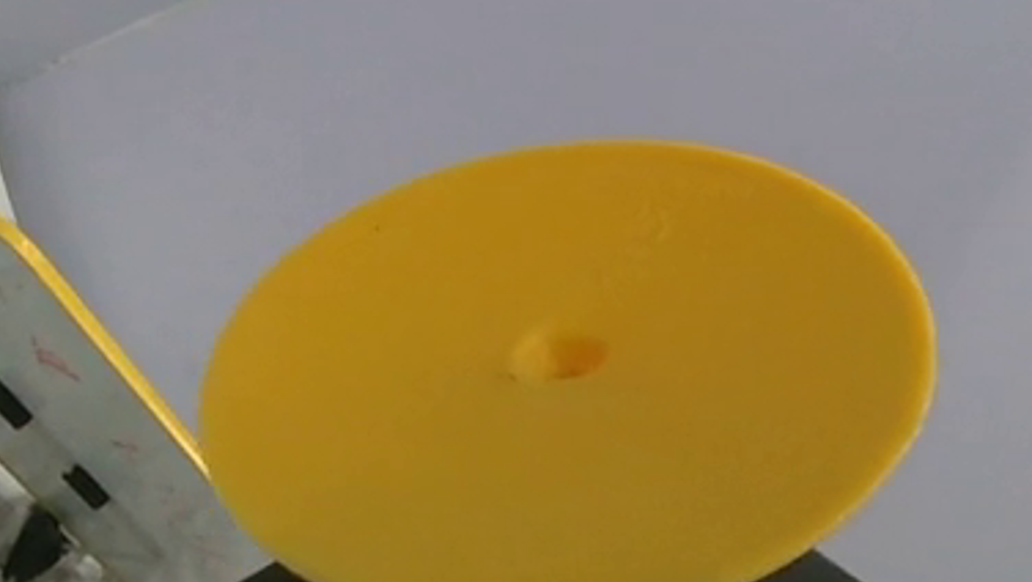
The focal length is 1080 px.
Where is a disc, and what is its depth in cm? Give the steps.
Location: (564, 385)
Opposite edges: (203, 447), (931, 326)
Apparent size = sqrt((931 - 203)^2 + (447 - 326)^2) = 738 px
Actual size: about 7.0 cm
Distance from the camera = focal length * actual size / apparent size = 1080 * 7.0 / 738 = 10.2 cm
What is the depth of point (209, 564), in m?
0.564
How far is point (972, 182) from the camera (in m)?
0.698
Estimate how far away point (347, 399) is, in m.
0.105
